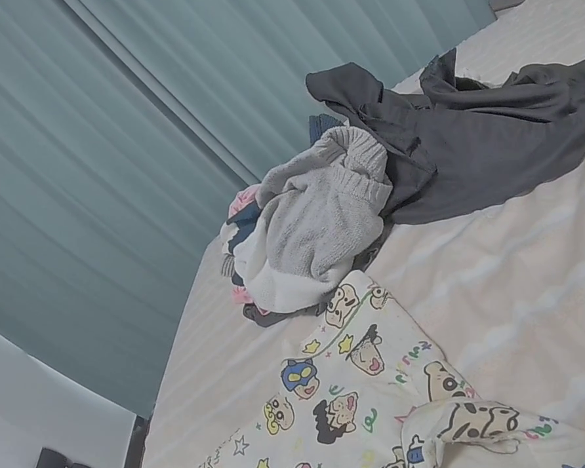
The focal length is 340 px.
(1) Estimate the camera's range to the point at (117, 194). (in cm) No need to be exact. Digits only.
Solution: 160
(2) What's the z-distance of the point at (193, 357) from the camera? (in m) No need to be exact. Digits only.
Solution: 0.71
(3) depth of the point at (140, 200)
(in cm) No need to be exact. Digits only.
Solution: 162
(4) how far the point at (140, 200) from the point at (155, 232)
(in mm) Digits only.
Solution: 161
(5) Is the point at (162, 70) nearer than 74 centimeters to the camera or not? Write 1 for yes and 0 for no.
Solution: 0
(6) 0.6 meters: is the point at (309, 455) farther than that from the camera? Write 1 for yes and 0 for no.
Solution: 0
